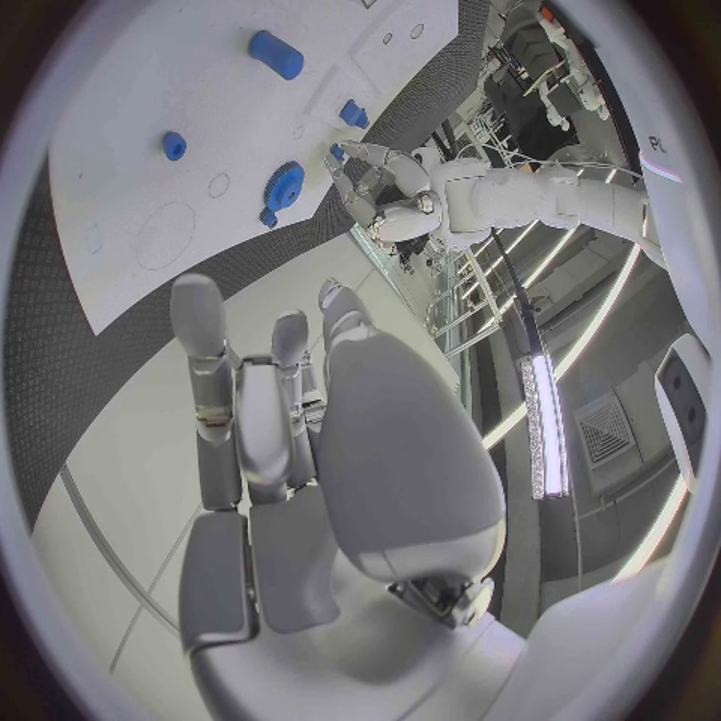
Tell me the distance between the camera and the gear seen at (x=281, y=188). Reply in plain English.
The gear seen at (x=281, y=188) is at a depth of 21.5 centimeters.
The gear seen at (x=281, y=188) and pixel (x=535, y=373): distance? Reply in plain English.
The gear seen at (x=281, y=188) and pixel (x=535, y=373) are 73.0 centimeters apart.
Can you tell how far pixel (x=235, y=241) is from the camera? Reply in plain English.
Pixel (x=235, y=241) lies at roughly 23.6 centimeters from the camera.
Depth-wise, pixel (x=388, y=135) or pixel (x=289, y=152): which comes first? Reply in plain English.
Between pixel (x=388, y=135) and pixel (x=289, y=152), the one more in the foreground is pixel (x=289, y=152).
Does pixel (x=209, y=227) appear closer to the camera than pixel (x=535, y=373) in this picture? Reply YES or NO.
YES
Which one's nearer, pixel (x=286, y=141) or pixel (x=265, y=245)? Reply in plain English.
Checking pixel (x=286, y=141) against pixel (x=265, y=245), the one with less depth is pixel (x=286, y=141).
